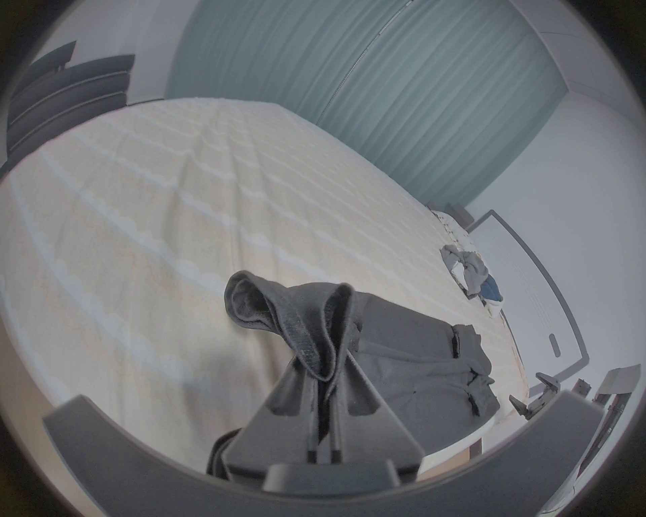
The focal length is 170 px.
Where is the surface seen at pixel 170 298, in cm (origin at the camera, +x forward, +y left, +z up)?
(11.0, 12.1, -3.2)

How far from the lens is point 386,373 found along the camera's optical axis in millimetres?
165

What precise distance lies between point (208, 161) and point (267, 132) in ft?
1.02

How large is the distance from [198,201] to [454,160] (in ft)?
6.33

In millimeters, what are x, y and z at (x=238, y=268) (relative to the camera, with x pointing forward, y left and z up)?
(161, 82, -9)

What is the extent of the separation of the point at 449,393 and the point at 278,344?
10.56 inches

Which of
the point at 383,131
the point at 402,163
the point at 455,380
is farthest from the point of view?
the point at 402,163

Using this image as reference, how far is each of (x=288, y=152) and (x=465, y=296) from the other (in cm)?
76.3

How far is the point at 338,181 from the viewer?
459mm

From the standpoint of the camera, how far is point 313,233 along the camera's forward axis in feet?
0.84

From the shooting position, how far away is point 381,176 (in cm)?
94.1

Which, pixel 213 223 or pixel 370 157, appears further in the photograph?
pixel 370 157

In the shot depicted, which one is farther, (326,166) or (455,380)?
(326,166)

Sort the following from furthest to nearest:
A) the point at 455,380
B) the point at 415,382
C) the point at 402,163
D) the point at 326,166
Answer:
the point at 402,163 > the point at 326,166 > the point at 455,380 > the point at 415,382

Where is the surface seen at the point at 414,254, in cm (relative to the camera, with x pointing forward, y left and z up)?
(44.4, -25.4, 1.2)

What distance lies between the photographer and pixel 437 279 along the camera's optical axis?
441 millimetres

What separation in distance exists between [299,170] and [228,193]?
20.5 centimetres

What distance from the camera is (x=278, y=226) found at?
0.23m

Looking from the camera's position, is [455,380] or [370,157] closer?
[455,380]

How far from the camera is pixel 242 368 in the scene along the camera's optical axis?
11.2 centimetres

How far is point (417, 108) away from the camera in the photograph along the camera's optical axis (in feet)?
3.31

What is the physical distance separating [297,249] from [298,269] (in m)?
0.03

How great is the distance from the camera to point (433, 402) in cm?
16.3
